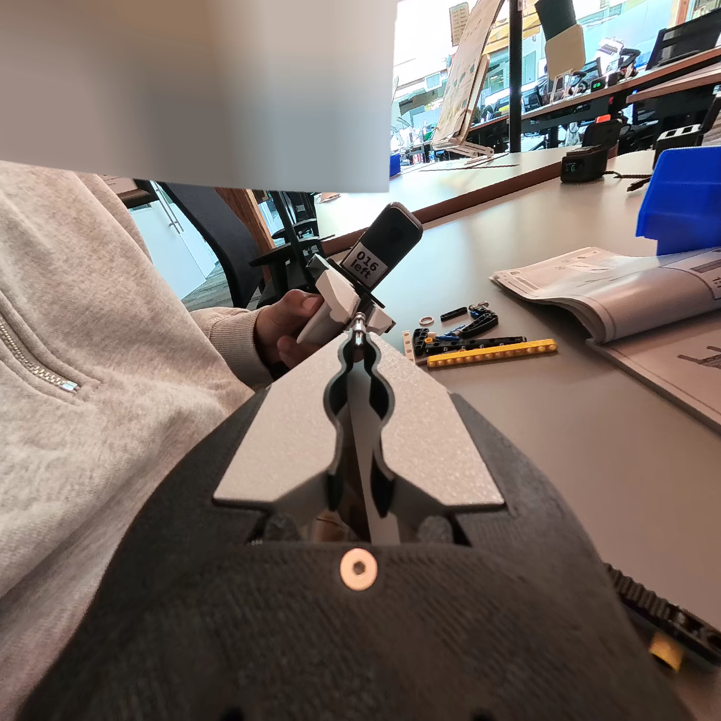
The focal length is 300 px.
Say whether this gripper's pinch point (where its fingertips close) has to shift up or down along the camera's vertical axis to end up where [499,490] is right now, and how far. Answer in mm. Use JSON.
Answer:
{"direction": "down", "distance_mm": 43}

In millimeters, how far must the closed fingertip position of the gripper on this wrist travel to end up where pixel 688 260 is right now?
274

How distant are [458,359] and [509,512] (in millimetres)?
212

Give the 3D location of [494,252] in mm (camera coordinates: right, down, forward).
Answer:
(201, -162, 453)

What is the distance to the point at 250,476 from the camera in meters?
0.07

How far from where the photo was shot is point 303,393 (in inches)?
3.69

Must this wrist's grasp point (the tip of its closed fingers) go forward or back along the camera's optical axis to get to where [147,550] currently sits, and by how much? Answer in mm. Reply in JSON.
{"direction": "back", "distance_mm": 97}

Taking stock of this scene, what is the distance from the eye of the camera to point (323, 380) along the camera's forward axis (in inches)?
3.91

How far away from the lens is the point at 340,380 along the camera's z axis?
0.331 ft

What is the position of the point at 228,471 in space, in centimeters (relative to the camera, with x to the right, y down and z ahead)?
(-3.1, 2.6, 7.0)

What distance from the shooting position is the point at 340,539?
0.18 metres

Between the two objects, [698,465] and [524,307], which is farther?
[524,307]

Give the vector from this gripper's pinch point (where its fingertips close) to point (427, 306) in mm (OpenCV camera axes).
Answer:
(83, -52, 220)

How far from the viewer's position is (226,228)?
1.14 meters

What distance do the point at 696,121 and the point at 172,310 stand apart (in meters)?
2.63

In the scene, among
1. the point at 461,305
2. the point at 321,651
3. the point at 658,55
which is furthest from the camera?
the point at 658,55

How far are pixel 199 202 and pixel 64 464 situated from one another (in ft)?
3.81

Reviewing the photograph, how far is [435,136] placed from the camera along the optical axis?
1240 millimetres

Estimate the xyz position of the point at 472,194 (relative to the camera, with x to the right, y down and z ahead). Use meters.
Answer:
(0.269, -0.400, 0.728)

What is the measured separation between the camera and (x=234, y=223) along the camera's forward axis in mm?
1258

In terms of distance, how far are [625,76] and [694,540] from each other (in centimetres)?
298.0

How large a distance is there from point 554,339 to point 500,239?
0.999 ft

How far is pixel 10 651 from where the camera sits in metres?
0.10

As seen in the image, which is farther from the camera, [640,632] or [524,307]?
[524,307]

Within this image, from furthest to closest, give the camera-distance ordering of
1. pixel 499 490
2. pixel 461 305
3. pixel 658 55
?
1. pixel 658 55
2. pixel 461 305
3. pixel 499 490

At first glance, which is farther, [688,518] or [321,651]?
[688,518]

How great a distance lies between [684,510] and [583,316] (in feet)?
0.47
